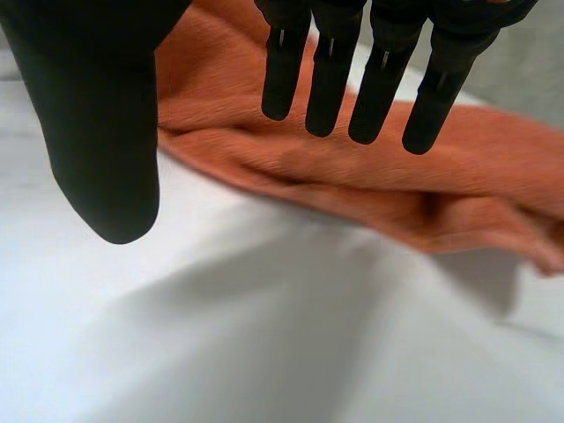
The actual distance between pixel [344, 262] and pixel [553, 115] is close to 566 mm.
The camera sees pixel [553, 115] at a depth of 547 mm.
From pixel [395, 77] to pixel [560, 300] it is 183 mm.
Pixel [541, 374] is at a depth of 165 mm.
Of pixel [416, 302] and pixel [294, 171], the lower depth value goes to pixel [416, 302].
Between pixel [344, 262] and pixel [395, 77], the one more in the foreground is pixel [395, 77].
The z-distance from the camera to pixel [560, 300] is 207 mm.
